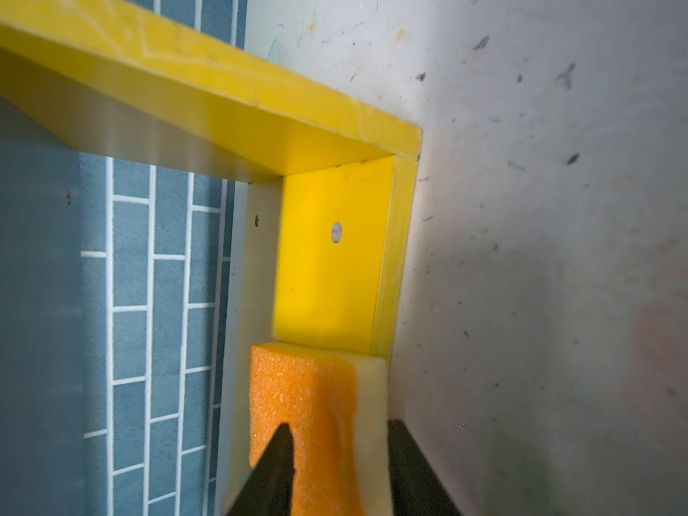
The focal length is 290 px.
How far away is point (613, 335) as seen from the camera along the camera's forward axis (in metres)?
0.067

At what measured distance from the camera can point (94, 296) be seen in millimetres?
331

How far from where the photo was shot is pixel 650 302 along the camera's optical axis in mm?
63

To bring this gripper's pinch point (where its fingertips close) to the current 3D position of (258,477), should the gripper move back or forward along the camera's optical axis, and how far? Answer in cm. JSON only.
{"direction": "back", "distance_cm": 2.4}

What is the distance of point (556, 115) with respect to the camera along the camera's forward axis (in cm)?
7.9

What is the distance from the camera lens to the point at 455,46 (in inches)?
4.18

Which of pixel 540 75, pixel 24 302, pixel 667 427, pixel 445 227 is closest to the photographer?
pixel 667 427

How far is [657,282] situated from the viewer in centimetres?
6.2

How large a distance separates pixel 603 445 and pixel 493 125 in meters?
0.084

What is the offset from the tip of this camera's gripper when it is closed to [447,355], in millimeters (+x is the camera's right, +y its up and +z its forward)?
(40, 22, 10)

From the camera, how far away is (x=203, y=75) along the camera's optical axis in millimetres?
75

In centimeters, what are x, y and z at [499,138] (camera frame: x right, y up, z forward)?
(4.7, 3.4, 9.1)

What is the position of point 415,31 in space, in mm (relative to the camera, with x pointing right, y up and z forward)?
(29, 85, 121)

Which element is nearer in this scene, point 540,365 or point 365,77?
point 540,365

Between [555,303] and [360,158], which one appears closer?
[555,303]

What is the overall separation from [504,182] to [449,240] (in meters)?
0.024

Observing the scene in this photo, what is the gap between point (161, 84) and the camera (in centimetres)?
7.6

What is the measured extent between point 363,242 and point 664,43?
0.091 m

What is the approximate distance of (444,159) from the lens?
107 millimetres

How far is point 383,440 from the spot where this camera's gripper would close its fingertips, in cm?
1.9

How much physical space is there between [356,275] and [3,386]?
168 millimetres

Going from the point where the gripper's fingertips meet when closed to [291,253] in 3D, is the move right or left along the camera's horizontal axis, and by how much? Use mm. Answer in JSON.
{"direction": "left", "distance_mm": 30}

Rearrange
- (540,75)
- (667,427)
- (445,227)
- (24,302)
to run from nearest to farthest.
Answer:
(667,427) → (540,75) → (445,227) → (24,302)

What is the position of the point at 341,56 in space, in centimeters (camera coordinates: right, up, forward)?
(-0.2, 10.2, 16.2)

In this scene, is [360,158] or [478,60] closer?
[478,60]
